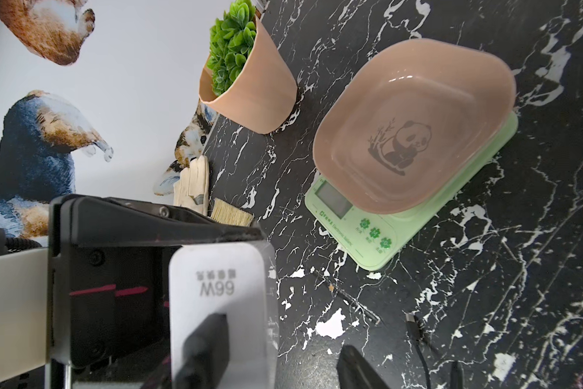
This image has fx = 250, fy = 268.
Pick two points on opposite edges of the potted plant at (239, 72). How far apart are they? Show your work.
Real size ≈ 13.9 cm
Edges: (199, 95), (278, 51)
Size in pixels = √((278 − 199)² + (95 − 51)²) = 90 px
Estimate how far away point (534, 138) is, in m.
0.214
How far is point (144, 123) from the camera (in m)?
0.578
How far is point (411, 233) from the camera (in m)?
0.240
